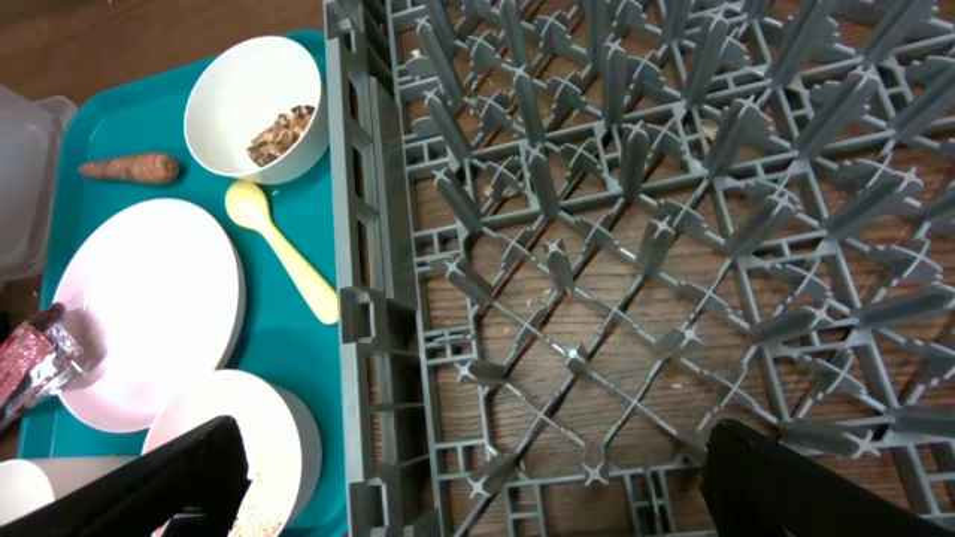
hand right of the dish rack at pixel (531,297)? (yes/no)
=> No
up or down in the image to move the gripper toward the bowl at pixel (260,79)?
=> Up
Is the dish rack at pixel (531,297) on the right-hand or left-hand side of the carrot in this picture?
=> Right
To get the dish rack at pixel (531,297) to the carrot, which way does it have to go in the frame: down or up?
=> Up
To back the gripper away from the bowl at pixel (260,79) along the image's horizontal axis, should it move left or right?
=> Right
